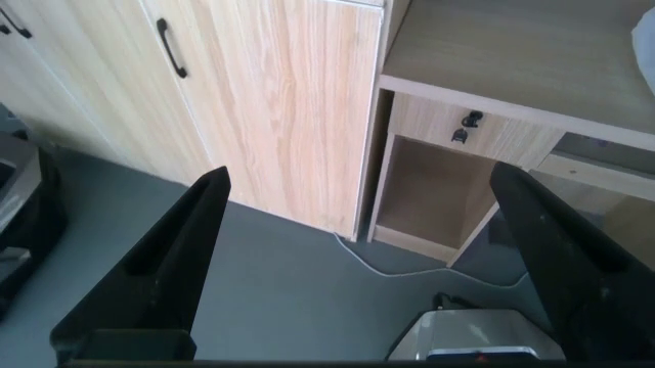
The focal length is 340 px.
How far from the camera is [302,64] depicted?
1.775 feet

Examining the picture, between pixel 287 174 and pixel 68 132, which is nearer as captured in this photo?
pixel 287 174

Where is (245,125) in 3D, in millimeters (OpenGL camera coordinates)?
(-175, 144, -716)

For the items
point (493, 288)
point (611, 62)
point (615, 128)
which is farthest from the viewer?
point (493, 288)

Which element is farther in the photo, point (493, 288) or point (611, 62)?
point (493, 288)

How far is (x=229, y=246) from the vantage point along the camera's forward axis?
41.59 inches

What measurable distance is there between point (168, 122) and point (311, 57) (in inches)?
18.34

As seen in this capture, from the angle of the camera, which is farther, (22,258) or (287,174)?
(22,258)

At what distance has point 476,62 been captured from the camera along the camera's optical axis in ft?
1.744

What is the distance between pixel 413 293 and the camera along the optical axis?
0.967m

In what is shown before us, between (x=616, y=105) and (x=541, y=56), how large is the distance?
0.447 feet

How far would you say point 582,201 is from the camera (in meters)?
1.141

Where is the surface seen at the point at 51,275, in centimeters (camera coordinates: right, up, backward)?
(-84.7, -26.0, -100.8)

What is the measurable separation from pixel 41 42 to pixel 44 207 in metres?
0.530

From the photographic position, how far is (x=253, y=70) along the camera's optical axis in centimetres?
58.4

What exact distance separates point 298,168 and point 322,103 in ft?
0.727

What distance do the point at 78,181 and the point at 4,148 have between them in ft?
0.791

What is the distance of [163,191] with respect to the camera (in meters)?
1.182

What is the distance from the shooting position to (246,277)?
1000mm

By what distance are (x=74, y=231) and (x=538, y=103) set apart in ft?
4.394

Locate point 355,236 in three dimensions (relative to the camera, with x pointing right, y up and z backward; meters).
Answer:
(0.090, -0.137, -0.988)

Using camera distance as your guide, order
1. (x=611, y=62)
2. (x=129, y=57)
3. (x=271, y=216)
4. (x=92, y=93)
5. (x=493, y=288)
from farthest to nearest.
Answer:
1. (x=271, y=216)
2. (x=493, y=288)
3. (x=92, y=93)
4. (x=129, y=57)
5. (x=611, y=62)

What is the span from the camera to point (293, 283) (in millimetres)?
989
